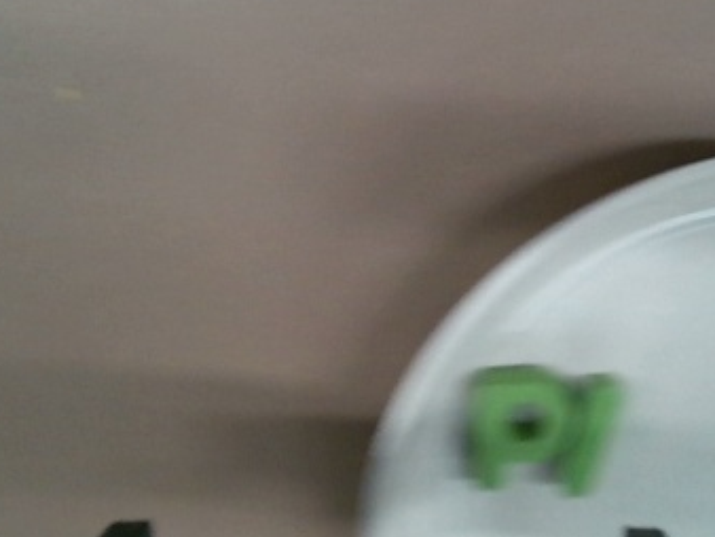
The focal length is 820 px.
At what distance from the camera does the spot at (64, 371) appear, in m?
Around 0.219 m
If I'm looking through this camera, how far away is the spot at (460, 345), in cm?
Around 18.3 cm
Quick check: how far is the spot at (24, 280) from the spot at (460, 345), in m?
Around 0.110 m
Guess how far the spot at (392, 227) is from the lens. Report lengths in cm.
Around 19.8 cm
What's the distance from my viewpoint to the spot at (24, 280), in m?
Around 0.212 m
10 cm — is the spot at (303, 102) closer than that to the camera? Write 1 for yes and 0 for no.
0
